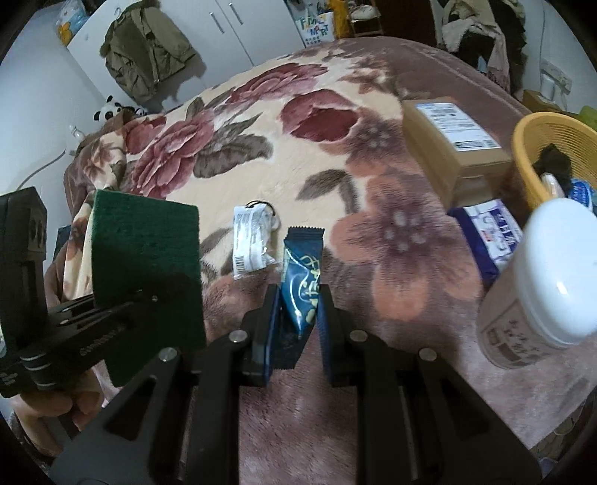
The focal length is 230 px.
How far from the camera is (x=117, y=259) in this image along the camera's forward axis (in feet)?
0.423

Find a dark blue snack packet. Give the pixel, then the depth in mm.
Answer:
(302, 276), 111 mm

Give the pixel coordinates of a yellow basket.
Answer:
[537,138]

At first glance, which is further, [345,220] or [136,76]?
[136,76]

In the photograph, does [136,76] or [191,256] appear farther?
[136,76]

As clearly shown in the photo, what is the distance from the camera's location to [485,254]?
0.607 ft

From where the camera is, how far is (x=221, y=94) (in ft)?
2.830

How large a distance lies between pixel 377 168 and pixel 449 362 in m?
0.272

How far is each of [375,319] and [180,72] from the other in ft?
6.123

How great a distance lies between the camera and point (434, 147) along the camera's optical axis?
0.237 metres

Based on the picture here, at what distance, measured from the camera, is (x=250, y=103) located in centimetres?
62.2

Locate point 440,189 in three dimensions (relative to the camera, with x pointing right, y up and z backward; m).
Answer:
(0.188, 0.063, -0.251)

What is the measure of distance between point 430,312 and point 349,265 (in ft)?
0.353

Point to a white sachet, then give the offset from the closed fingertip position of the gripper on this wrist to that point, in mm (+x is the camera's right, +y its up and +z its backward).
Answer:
(250, 238), offset (-61, 36, -169)

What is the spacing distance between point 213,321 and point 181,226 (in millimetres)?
172

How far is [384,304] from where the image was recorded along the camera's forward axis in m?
0.218

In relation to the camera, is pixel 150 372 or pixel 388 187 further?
pixel 388 187

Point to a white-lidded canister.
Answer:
(541, 284)

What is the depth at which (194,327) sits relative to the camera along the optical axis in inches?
6.63

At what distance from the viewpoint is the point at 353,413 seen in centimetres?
16.4

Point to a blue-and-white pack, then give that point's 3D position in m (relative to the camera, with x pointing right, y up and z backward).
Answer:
[492,231], at (0.223, 0.008, -0.189)

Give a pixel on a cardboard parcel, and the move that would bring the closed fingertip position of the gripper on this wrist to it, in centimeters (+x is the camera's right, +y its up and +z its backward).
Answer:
(451, 138), offset (18.6, 15.6, -8.1)

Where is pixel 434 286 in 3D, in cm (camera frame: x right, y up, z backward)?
(14.5, -5.0, -20.4)
